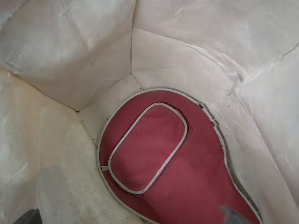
Input: Looking at this photo, what's the depth of the maroon paddle case at <163, 165> in millimeters? No need to be exact.
Output: Roughly 295 mm.
Input: Operator check: the maroon paddle case at <163, 165> left or right of TCP?
Output: Right.
